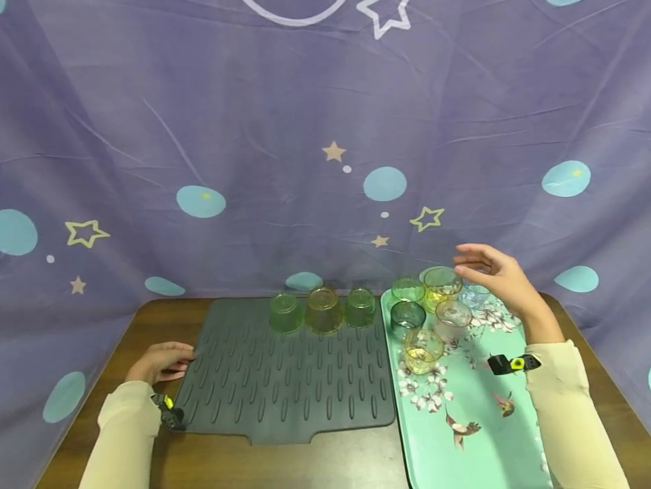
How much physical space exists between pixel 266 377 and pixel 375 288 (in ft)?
1.070

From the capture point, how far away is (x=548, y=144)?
0.493 meters

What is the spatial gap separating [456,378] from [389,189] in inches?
16.61

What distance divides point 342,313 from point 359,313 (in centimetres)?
3.9

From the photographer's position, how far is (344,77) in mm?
421

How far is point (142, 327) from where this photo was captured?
0.735 metres

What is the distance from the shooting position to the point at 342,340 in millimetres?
686

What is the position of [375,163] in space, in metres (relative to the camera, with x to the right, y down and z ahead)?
(0.080, -0.143, 0.509)

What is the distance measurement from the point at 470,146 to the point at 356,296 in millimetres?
387

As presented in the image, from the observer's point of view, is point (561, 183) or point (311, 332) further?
point (311, 332)

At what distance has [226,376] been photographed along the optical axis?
63.9 cm

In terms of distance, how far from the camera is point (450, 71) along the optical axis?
40.1cm

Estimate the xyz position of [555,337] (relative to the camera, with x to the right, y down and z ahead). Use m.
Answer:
(0.305, 0.137, 0.409)

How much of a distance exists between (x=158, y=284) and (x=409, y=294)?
1.872ft

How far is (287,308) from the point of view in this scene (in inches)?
26.65

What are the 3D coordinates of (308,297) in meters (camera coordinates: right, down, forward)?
(-0.035, 0.121, 0.668)

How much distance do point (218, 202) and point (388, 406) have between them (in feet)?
1.619

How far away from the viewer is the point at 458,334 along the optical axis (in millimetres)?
678

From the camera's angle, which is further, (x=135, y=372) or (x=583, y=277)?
(x=583, y=277)

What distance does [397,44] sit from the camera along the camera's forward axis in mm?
391

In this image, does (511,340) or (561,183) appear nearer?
(561,183)
